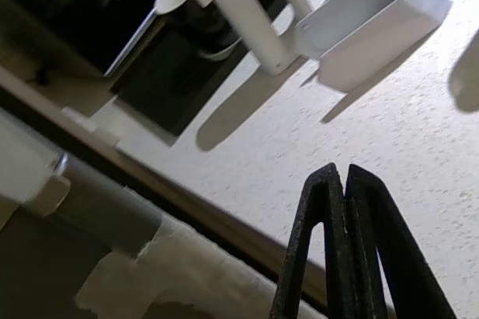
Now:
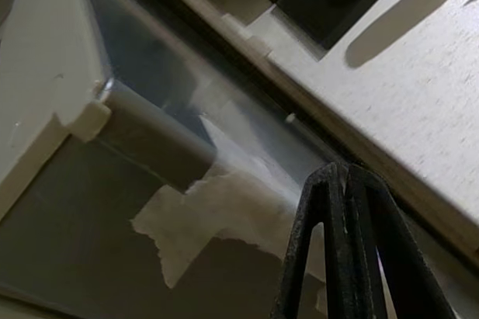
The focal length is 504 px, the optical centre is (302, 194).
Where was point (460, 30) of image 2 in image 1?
[301, 109]
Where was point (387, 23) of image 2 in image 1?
[232, 107]
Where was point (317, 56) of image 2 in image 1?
[168, 142]
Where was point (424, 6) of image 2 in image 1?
[264, 89]
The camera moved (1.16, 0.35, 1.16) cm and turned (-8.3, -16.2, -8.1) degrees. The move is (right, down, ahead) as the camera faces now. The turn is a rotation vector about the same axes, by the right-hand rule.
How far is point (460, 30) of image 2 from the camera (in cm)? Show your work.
Match in image 1: (301, 109)
Lens distortion: small
Corrected for the turn = (301, 109) rotated by (8.3, 16.2, 8.1) degrees = (469, 37)
Shift in x = 469 − 460 = 9 px, too small to triangulate
Estimated depth ≈ 51.7 cm
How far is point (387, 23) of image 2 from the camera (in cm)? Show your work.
Match in image 1: (232, 107)
Lens distortion: small
Corrected for the turn = (232, 107) rotated by (8.3, 16.2, 8.1) degrees = (394, 29)
Shift in x = 394 − 387 = 7 px, too small to triangulate
Estimated depth ≈ 61.5 cm
